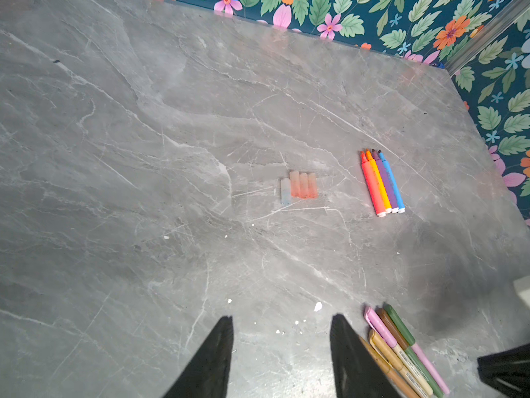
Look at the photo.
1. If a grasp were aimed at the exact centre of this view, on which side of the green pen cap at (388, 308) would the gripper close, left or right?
Left
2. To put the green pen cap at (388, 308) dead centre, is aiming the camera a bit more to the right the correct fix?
Yes
